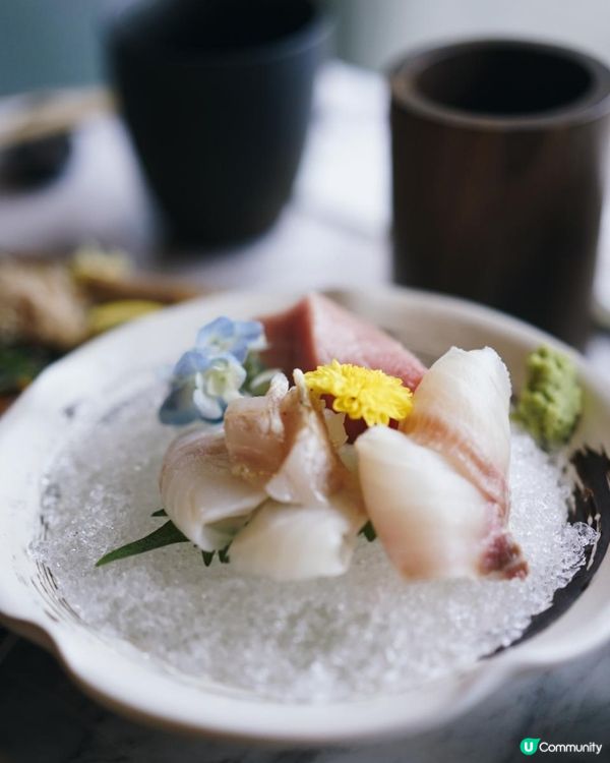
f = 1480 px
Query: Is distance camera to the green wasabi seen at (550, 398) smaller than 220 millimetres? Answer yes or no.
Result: no
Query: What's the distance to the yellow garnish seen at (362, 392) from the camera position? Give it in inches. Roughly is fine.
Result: 15 inches or so.
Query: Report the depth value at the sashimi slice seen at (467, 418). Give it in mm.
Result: Estimated at 388 millimetres.
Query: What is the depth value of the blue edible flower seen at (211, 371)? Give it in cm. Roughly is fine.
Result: That's 42 centimetres.
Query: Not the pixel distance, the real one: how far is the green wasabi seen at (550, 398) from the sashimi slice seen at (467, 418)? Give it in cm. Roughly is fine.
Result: Roughly 6 centimetres.
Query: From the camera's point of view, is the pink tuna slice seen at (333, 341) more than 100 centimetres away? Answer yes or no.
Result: no
